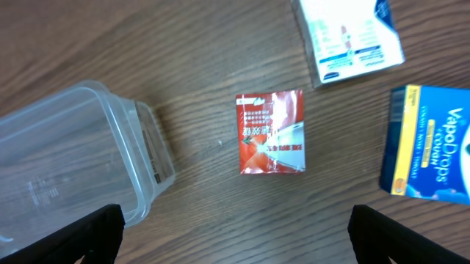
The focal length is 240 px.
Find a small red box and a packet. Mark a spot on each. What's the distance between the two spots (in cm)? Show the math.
Small red box: pixel (269, 112), depth ≈ 25.1 cm
Packet: pixel (427, 158), depth ≈ 23.2 cm
Offset in the image plane ≈ 15.9 cm
Depth offset = 25.1 − 23.2 = 1.9 cm
Straight-line distance = √(offset in the image plane² + depth offset²) = √(15.9² + 1.9²) = 16.0 cm
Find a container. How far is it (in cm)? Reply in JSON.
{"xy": [85, 160], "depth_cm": 31.8}
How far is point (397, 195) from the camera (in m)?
0.266
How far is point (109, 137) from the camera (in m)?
0.312
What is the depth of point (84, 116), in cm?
31.4
